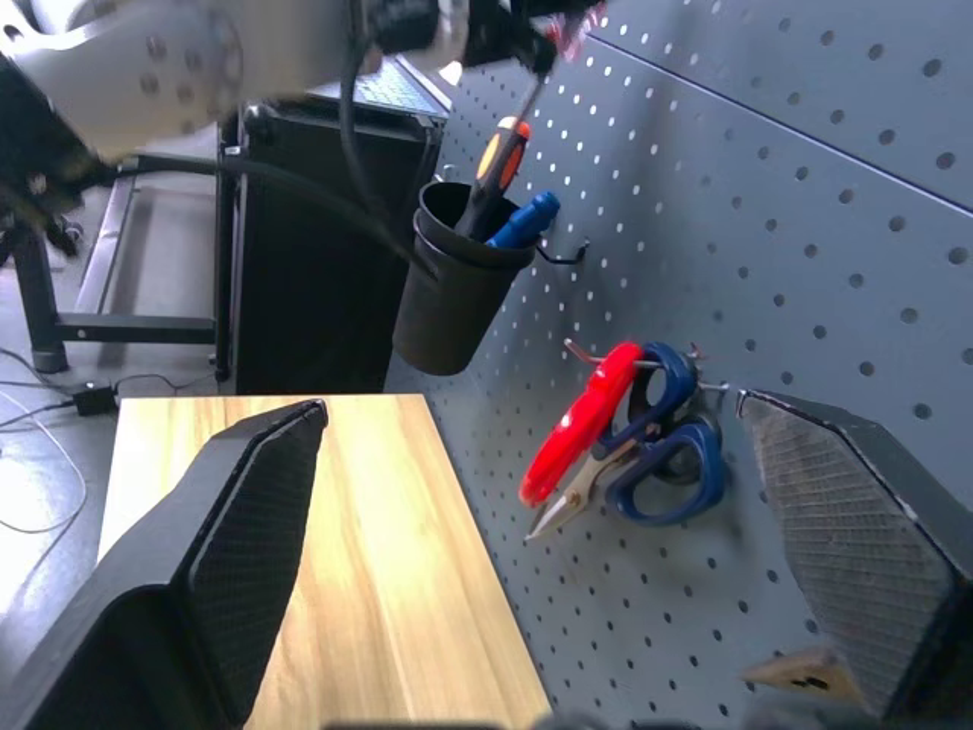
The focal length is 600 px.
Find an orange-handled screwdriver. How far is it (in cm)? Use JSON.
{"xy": [502, 160], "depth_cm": 35.0}
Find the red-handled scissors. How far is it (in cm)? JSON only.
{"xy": [589, 417], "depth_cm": 28.7}
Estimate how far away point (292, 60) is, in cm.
22.7
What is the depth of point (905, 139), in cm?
21.0
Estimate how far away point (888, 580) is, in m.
0.069
